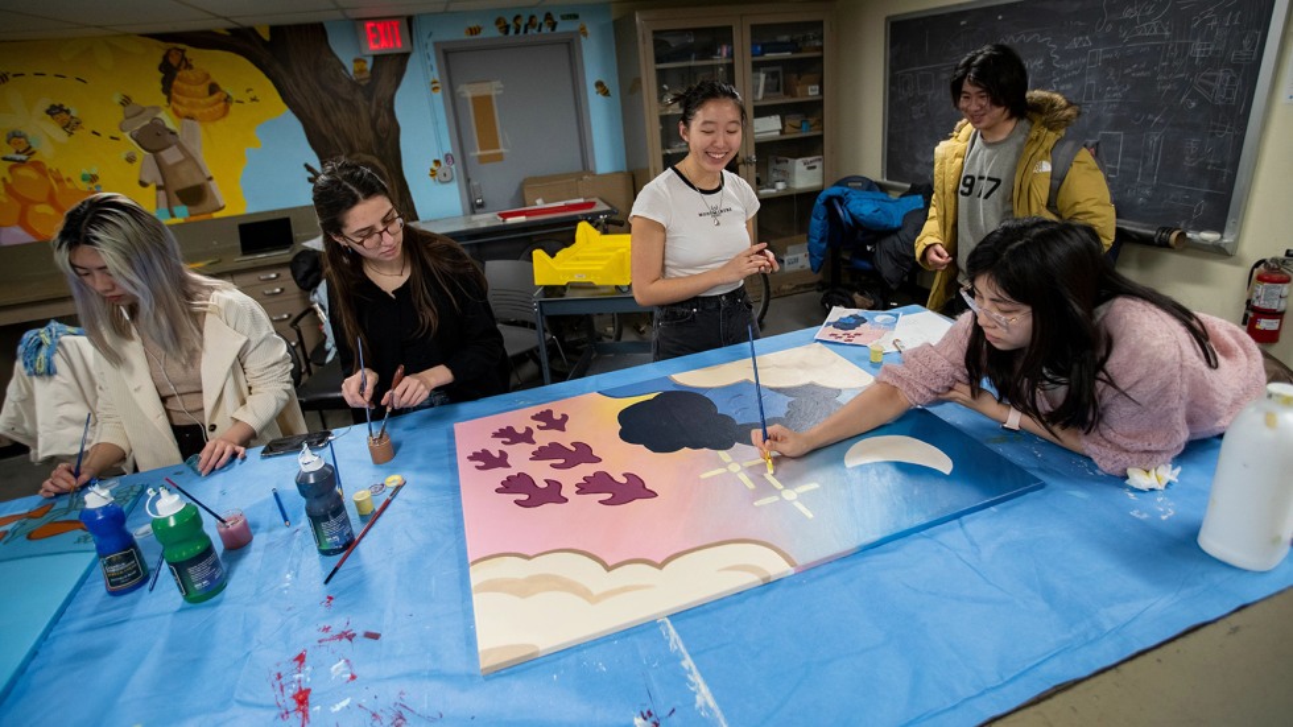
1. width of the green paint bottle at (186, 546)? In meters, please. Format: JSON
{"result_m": 0.071}
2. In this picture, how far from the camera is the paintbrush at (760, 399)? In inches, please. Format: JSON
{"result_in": 55.3}
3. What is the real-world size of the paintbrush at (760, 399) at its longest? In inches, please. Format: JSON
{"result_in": 10.5}
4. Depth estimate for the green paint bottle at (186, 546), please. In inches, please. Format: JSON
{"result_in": 41.7}
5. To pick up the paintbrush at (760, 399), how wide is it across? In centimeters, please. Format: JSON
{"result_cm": 0.9}
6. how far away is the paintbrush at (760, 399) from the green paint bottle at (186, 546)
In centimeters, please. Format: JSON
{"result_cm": 91.4}
